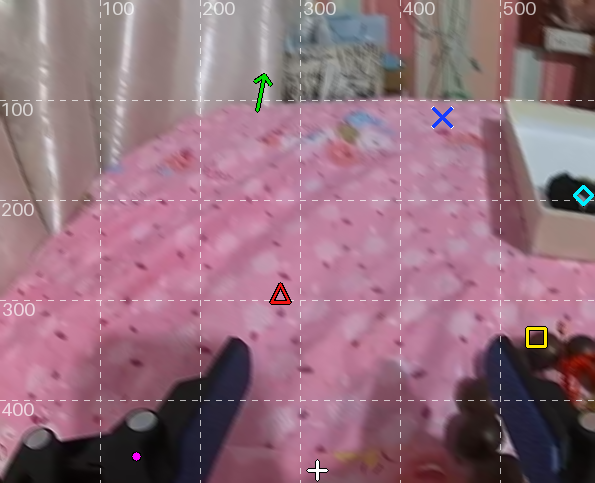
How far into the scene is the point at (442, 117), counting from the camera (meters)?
~0.407 m.
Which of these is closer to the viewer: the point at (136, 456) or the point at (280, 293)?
The point at (136, 456).
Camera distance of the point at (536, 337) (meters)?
~0.150 m.
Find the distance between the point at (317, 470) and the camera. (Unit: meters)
~0.131 m.
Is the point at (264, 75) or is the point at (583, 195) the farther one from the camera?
The point at (264, 75).
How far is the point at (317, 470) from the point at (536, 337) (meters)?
~0.112 m.
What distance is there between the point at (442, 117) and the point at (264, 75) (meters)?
~0.294 m.
